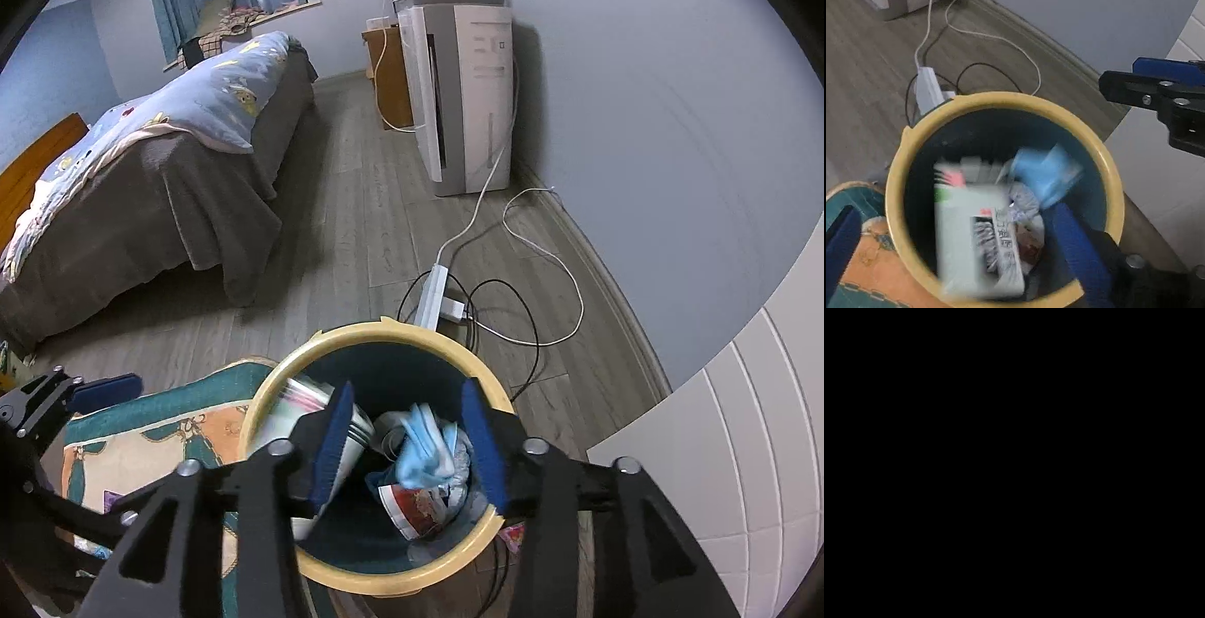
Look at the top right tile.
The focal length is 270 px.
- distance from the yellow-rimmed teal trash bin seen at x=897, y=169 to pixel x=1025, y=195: 0.247 m
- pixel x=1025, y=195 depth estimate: 0.457 m
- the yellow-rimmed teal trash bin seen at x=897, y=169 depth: 0.259 m
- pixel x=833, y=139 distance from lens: 0.529 m
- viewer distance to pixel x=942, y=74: 0.680 m
